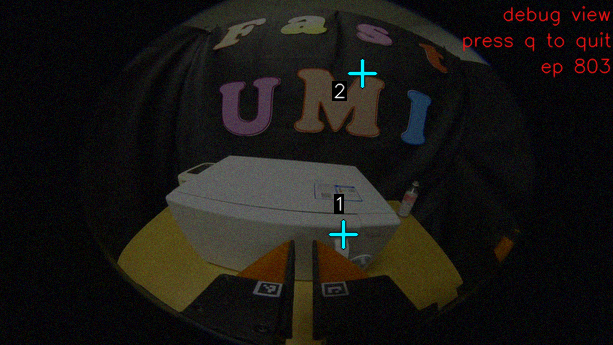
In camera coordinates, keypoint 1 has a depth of 0.19 metres.
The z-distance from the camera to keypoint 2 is 0.46 metres.
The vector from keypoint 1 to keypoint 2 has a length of 0.64 metres.
